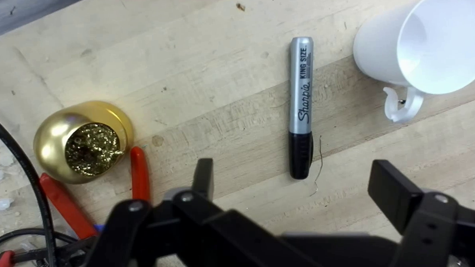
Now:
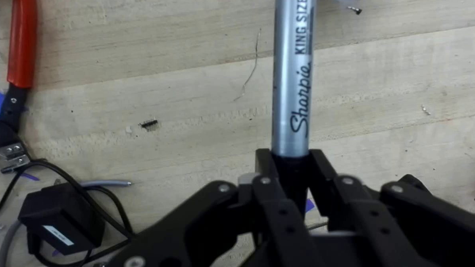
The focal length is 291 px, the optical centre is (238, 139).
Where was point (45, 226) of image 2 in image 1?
out of view
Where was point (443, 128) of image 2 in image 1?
out of view
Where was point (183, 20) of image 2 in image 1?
[257, 145]
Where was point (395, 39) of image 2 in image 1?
[441, 114]
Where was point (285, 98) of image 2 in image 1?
hidden
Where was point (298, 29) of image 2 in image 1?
hidden
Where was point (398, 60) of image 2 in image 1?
[447, 130]
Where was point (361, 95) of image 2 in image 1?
[420, 165]
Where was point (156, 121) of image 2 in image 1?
hidden
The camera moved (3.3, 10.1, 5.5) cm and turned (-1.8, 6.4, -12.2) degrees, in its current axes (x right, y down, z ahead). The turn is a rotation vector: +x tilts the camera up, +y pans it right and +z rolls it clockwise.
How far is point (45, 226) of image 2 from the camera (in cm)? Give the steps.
Same point in image 1: out of view, so can't triangulate
Depth ≈ 25.3 cm
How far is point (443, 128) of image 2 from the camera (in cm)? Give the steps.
Same point in image 1: out of view, so can't triangulate
Depth ≈ 31.2 cm
